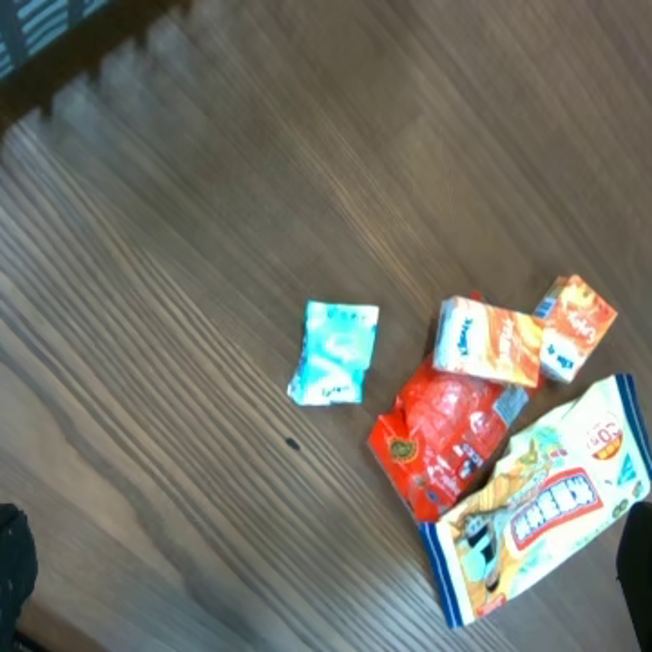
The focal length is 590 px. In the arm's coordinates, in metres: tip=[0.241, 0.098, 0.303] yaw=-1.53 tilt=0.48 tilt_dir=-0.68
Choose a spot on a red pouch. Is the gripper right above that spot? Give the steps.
Red pouch: pixel (437, 435)
Where the gripper would land: (172, 332)
Offset right in the picture ≈ 0.184 m
Offset up in the picture ≈ -0.078 m
Picture right, in the arm's axes = (cos(yaw), sin(yaw)) = (cos(-1.53), sin(-1.53)) = (0.041, -0.999)
Picture up, in the arm's axes = (-sin(yaw), cos(yaw)) = (0.999, 0.041)
Move = offset right × picture right + offset up × picture up = 0.184 × (0.041, -0.999) + (-0.078) × (0.999, 0.041) = (-0.070, -0.187) m
Goal = tip + move = (0.241, 0.098) + (-0.070, -0.187) = (0.171, -0.089) m
Length of the move = √((-0.070)² + (-0.187)²) = 0.200 m
Lined up (within 0.02 m)? 0.200 ≥ 0.02, so no
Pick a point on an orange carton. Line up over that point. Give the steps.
Orange carton: pixel (576, 316)
Where the gripper would land: (172, 332)
Offset right in the picture ≈ 0.312 m
Offset up in the picture ≈ 0.008 m
Picture right, in the arm's axes = (cos(yaw), sin(yaw)) = (cos(-1.53), sin(-1.53)) = (0.041, -0.999)
Picture up, in the arm's axes = (-sin(yaw), cos(yaw)) = (0.999, 0.041)
Move = offset right × picture right + offset up × picture up = 0.312 × (0.041, -0.999) + 0.008 × (0.999, 0.041) = (0.021, -0.311) m
Goal = tip + move = (0.241, 0.098) + (0.021, -0.311) = (0.262, -0.213) m
Length of the move = √(0.021² + (-0.311)²) = 0.312 m
Lined up before the move (within 0.02 m)? 0.312 ≥ 0.02, so no
